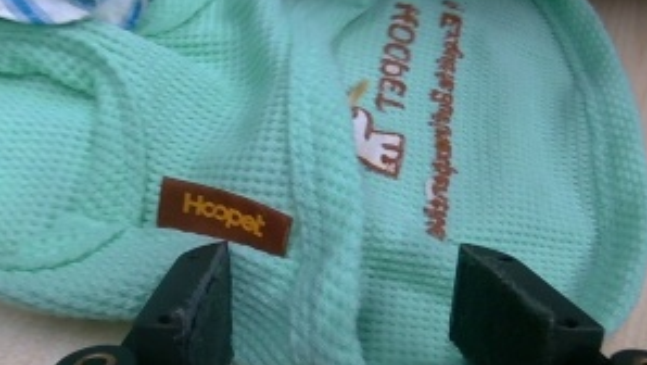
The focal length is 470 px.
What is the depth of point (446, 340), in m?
0.097
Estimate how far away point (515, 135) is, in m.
0.132
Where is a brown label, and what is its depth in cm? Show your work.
Pixel: (226, 216)
Edges: (160, 200), (288, 232)
Size in pixels = √((288 - 160)² + (232 - 200)²) = 132 px
Real size ≈ 2.9 cm
Distance from the camera = focal length · real size / size in pixels = 470 · 2.9 / 132 = 10.3 cm
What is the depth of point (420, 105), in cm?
12.9
